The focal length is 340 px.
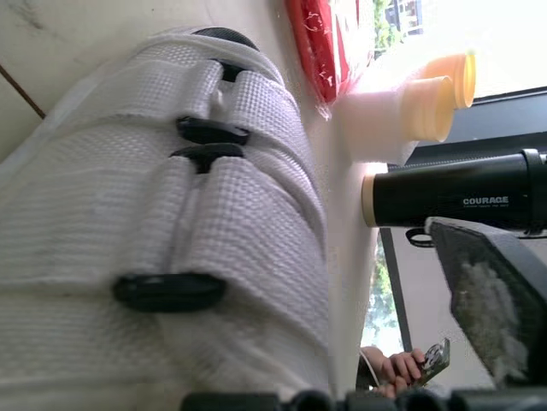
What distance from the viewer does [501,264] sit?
0.072m

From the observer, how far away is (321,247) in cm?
9.4

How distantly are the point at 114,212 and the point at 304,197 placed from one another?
0.156 feet

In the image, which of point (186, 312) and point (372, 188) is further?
point (372, 188)

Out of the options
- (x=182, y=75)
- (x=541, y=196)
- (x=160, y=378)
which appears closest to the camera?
(x=160, y=378)

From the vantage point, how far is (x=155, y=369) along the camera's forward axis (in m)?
0.064

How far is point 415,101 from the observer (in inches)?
11.85

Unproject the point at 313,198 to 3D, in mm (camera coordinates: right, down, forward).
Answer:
(11, -3, 94)

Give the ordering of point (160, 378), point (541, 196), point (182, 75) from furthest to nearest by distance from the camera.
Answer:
point (541, 196) → point (182, 75) → point (160, 378)

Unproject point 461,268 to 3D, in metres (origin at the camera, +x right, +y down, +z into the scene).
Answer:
(0.050, 0.015, 0.088)

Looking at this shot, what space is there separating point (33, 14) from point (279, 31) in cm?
15.2

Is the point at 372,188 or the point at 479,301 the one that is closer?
the point at 479,301

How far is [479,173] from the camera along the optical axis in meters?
0.323

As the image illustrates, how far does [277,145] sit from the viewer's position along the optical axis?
0.088m

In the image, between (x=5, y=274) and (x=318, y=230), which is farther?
(x=318, y=230)

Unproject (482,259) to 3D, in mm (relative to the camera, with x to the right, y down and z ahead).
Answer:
(50, 11, 78)

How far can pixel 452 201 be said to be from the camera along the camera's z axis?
33.3 cm

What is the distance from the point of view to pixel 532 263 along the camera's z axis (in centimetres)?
7.1

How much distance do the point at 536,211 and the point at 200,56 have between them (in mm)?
334

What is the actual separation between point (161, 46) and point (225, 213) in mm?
59

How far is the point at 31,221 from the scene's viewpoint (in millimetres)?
75

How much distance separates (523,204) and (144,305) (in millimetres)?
349
